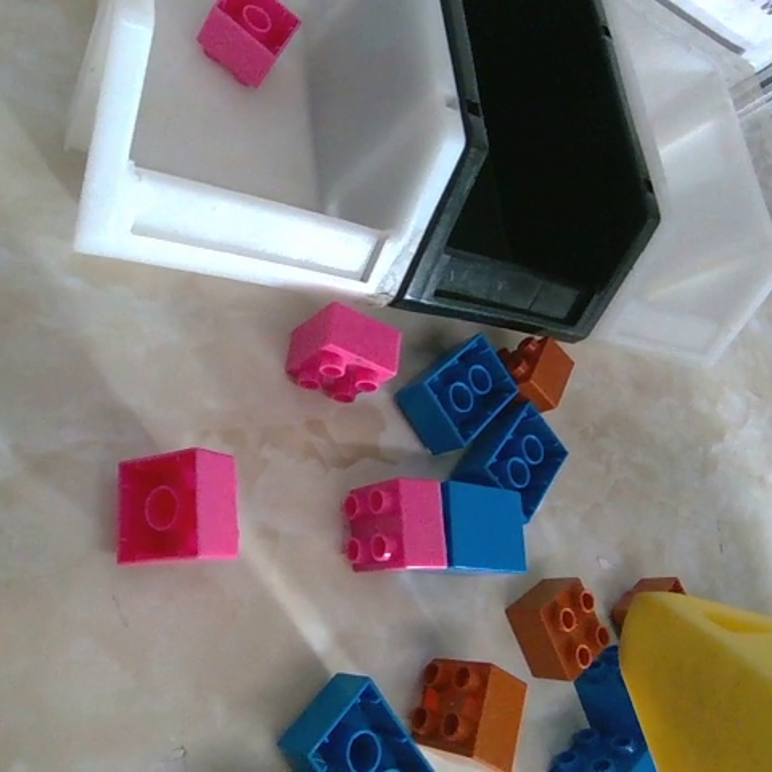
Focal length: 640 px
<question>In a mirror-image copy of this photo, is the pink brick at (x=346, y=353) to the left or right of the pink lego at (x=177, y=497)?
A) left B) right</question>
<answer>A)</answer>
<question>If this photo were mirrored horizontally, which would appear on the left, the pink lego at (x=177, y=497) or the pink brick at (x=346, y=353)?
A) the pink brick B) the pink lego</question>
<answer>A)</answer>
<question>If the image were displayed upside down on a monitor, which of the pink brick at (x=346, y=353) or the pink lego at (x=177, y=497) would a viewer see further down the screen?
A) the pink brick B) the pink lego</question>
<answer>A)</answer>
